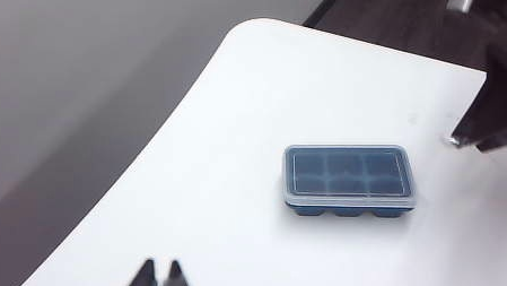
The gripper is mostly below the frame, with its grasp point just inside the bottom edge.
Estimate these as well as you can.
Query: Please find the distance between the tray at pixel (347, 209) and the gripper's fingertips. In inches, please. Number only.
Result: 15.4
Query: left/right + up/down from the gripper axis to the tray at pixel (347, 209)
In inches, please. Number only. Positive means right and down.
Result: (5.0, 9.6)
